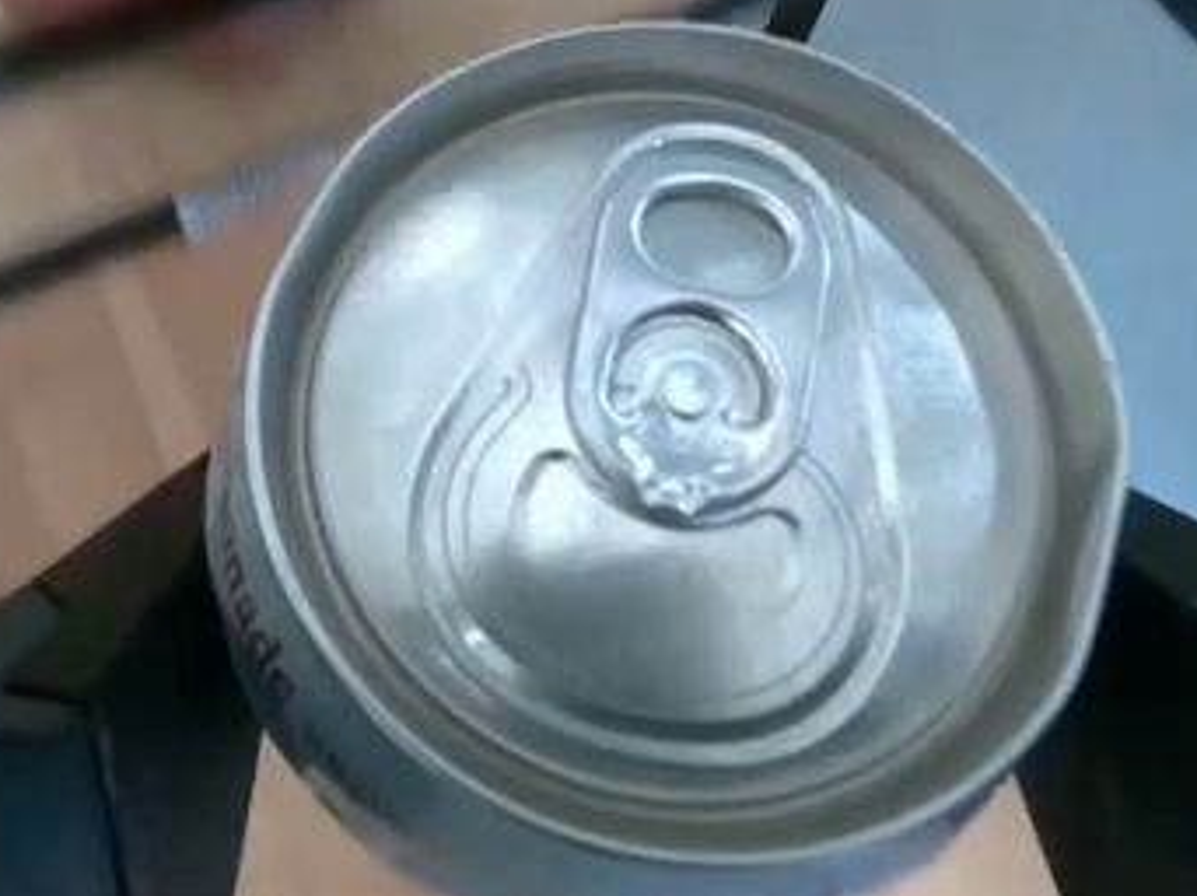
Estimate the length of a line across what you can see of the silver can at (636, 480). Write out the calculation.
True size ≈ 5.5 cm
Opposite edges: (247, 364), (1092, 617)
Size in pixels = √((1092 - 247)² + (617 - 364)²) = 882 px
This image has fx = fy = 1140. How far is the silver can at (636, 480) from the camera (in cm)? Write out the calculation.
Distance from the camera = focal length × true size / size in pixels = 1140 × 5.5 / 882 = 7.1 cm
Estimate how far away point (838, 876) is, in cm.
6.9
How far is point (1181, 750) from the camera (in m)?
0.075
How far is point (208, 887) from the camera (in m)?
0.086
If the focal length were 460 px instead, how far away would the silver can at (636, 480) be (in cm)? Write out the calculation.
Distance from the camera = focal length × true size / size in pixels = 460 × 5.5 / 882 = 2.9 cm
